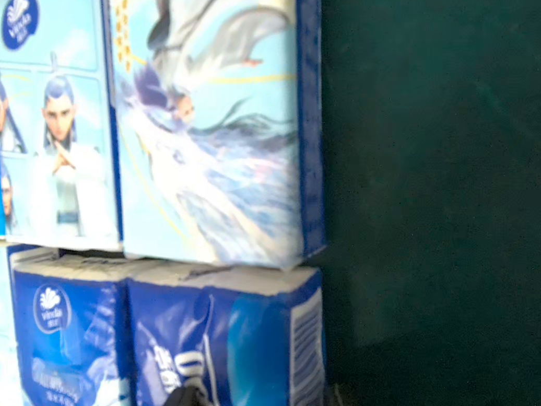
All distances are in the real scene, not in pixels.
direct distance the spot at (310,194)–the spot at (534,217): 5 centimeters
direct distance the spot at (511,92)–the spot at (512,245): 3 centimeters
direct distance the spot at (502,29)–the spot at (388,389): 9 centimeters
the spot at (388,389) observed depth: 10 centimeters
